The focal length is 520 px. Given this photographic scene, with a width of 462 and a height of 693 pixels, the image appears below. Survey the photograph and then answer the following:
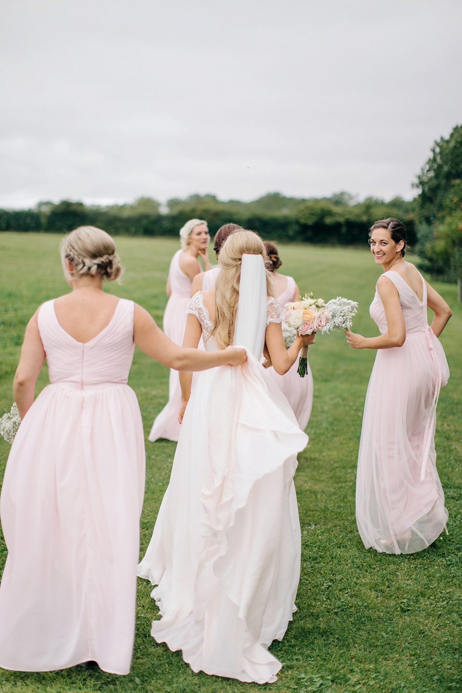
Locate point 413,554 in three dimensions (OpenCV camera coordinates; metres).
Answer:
(1.64, 1.87, 4.66)

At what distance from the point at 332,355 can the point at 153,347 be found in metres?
13.7

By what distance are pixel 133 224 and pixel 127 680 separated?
52.2 metres

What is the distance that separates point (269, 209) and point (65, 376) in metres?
73.9

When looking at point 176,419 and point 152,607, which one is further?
point 176,419

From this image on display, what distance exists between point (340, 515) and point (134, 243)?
3939cm

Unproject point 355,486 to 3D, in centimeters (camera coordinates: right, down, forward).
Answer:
(149, 168, 619)

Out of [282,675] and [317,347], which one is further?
[317,347]

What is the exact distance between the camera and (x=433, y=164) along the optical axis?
16.0 meters

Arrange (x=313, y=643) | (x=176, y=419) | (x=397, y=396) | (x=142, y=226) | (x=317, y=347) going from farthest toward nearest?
(x=142, y=226) > (x=317, y=347) > (x=176, y=419) > (x=397, y=396) > (x=313, y=643)

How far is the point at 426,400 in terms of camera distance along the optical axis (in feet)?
15.7

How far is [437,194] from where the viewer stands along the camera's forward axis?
55.8 feet

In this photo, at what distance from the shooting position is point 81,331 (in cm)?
282

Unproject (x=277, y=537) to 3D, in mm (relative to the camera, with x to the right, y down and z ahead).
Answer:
(275, 1131, 3068)

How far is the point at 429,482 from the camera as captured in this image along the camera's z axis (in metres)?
4.78

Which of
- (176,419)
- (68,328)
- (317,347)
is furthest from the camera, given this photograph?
(317,347)

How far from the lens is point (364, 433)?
4.89 metres

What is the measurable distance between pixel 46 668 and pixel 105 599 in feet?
1.77

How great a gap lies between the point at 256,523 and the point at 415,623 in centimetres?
159

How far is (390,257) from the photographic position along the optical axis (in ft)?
15.3

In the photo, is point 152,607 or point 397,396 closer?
point 152,607

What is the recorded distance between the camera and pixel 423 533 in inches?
187

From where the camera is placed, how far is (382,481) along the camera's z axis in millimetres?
4699
